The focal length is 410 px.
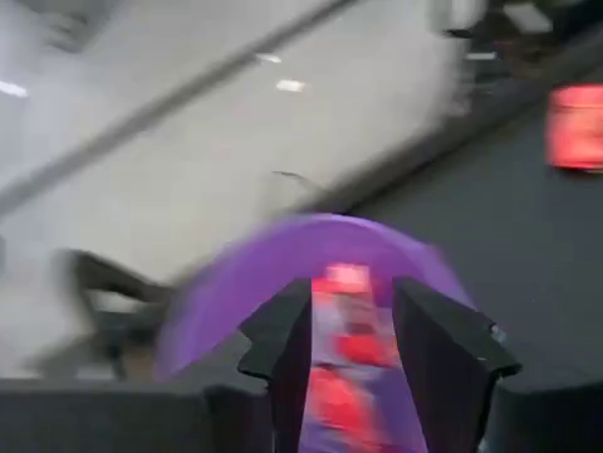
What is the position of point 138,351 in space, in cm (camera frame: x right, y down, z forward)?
(-13.4, 10.3, 33.8)

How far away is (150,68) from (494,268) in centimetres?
183.1

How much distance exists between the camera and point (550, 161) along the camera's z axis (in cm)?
31.2

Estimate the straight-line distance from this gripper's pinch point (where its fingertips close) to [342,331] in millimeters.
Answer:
147

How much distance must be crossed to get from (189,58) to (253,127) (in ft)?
1.685

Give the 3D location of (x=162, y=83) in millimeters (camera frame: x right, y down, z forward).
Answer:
(-580, -596, 1721)

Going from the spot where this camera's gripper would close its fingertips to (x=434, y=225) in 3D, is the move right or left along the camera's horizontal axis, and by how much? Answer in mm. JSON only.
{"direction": "right", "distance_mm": 91}

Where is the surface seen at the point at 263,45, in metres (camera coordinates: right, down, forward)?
(-0.153, -0.724, 1.643)

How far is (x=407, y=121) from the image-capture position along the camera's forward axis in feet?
4.369

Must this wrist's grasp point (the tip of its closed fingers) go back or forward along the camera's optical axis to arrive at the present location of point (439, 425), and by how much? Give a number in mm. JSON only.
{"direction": "back", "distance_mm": 33}

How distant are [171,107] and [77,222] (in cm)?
57.3

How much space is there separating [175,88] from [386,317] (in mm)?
1663

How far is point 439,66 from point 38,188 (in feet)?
5.343

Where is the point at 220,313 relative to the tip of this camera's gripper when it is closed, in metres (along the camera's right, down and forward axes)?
(-0.058, 0.028, 0.117)

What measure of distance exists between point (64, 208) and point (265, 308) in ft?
5.846

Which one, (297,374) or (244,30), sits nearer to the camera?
(297,374)

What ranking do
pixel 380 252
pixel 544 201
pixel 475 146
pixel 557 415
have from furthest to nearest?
pixel 475 146 → pixel 544 201 → pixel 380 252 → pixel 557 415

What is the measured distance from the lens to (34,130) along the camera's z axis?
183.5 cm

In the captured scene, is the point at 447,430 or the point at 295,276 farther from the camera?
the point at 295,276

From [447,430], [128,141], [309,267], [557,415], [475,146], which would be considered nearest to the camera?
[557,415]

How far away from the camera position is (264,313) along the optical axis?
0.081m

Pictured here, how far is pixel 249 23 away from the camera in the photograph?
171.5 centimetres

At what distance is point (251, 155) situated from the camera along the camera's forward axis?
4.771 ft

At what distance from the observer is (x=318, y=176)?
1347 mm

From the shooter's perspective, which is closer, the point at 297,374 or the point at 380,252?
the point at 297,374

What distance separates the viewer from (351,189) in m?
0.329

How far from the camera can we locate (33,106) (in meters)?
1.898
